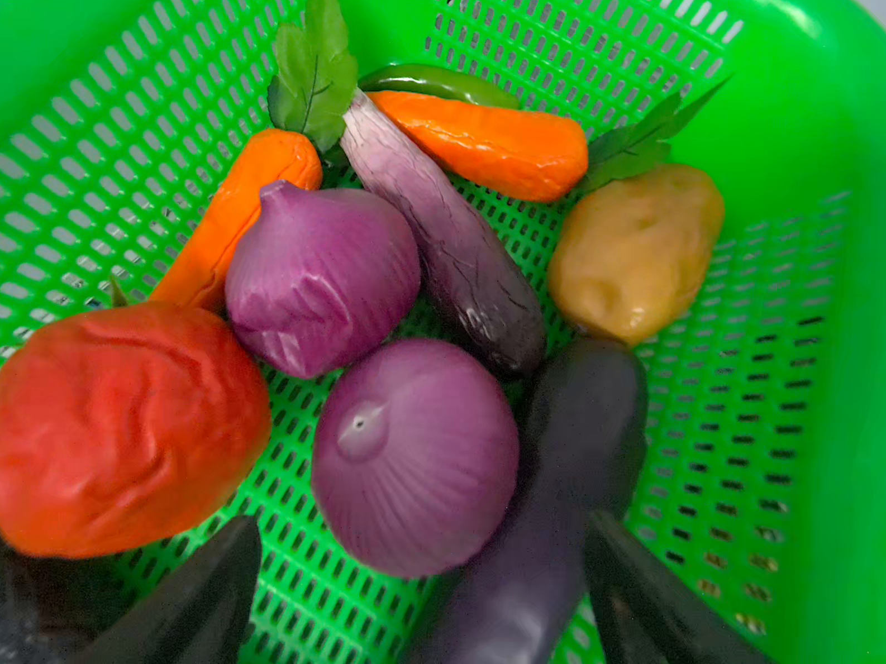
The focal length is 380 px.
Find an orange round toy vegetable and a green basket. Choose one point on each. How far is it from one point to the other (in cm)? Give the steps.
Orange round toy vegetable: pixel (124, 423), depth ≈ 9.8 cm
Green basket: pixel (61, 129), depth ≈ 11.4 cm
Difference across the image ≈ 8.5 cm
Depth difference = 11.4 − 9.8 = 1.6 cm
Total distance = √(difference across the image² + depth difference²) = √(8.5² + 1.6²) = 8.6 cm
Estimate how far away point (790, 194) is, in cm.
14.5
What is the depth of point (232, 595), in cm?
8.6
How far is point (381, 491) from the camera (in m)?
0.11
